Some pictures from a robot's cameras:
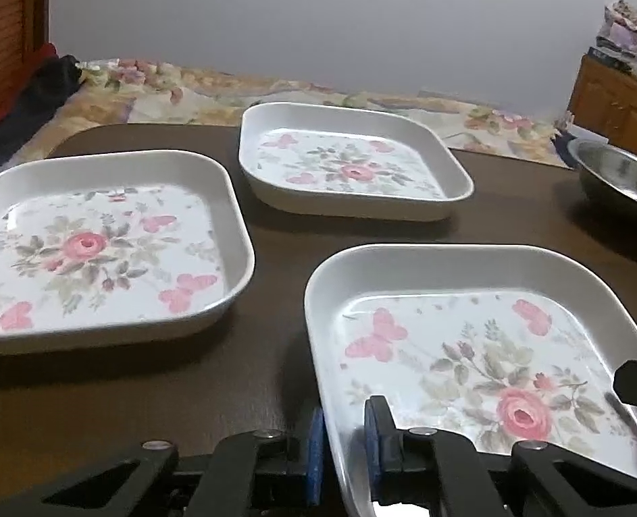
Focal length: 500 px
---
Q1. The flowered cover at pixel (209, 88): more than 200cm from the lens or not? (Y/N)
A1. N

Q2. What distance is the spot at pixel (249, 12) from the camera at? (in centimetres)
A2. 187.4

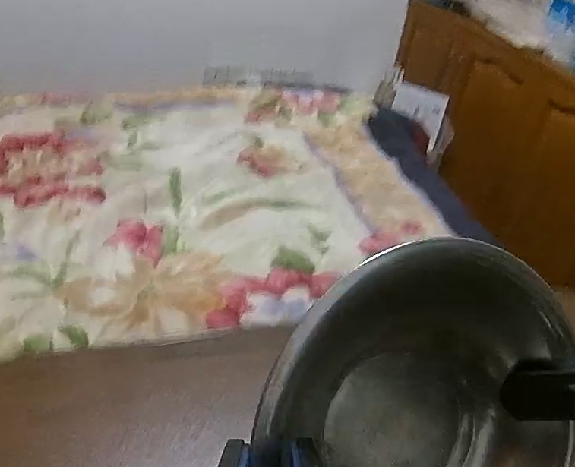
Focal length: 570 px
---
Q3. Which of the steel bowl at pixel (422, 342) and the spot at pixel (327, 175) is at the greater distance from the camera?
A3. spot at pixel (327, 175)

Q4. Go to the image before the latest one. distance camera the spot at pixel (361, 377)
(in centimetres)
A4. 18.6

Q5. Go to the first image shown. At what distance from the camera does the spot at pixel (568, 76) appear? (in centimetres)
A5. 207.5

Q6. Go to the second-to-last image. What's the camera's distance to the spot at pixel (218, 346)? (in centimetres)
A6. 19.8

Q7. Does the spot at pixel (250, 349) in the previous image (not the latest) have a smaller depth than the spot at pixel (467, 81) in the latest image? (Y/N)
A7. Y

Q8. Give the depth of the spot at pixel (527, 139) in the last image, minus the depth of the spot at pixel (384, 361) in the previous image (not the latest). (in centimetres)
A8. 134.9

